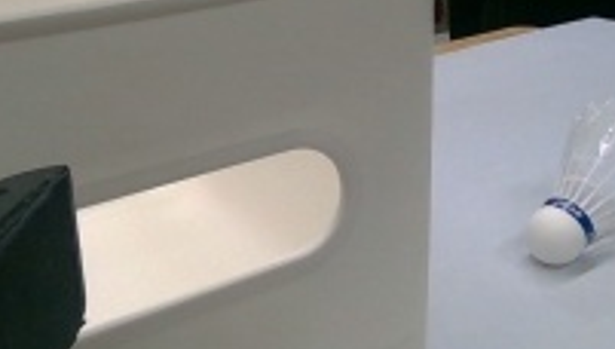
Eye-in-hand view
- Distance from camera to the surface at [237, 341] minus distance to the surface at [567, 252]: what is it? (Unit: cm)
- about -12.9 centimeters
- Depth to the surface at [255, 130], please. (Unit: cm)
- about 13.4 centimeters
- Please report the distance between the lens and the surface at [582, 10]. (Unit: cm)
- about 137.1 centimeters
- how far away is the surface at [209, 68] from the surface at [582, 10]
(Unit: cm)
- about 142.0 centimeters
